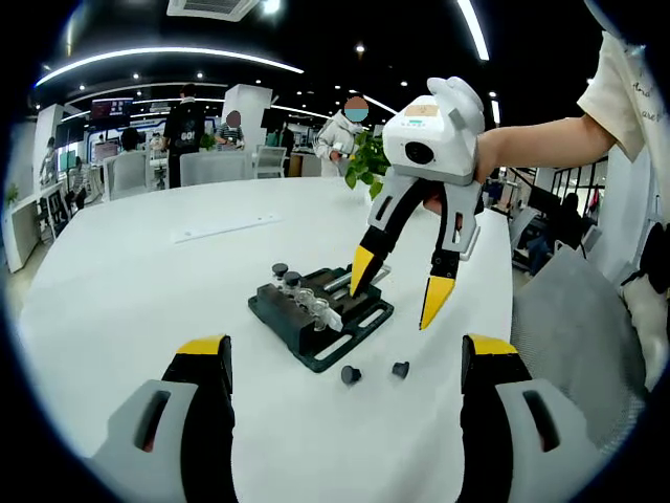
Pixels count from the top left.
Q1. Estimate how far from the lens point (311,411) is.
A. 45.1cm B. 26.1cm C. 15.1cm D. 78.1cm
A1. C

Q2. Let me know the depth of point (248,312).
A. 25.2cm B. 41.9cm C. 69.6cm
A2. A

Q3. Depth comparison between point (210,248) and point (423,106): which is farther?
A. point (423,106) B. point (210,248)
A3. B

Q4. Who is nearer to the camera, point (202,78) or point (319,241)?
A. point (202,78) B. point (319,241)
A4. B

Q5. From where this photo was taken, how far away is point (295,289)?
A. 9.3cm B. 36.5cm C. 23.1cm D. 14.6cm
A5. C

